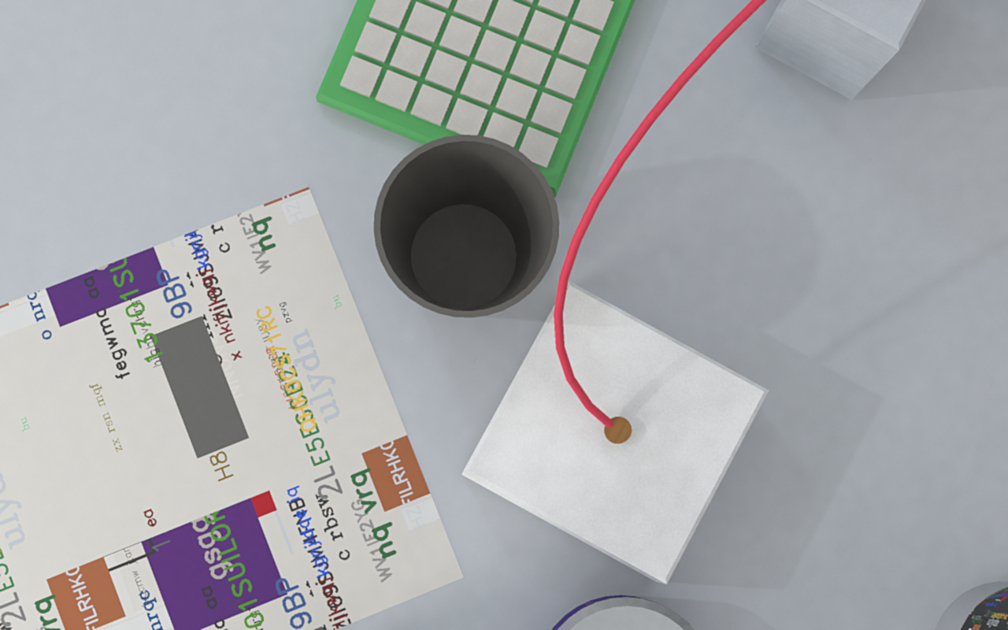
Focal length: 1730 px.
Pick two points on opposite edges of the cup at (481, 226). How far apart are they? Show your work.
True size: about 8.3 cm
Edges: (373, 226), (558, 226)
Apparent size = 558 - 373 = 185 px
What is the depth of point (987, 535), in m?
0.864
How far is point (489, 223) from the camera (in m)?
0.869
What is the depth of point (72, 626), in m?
0.841
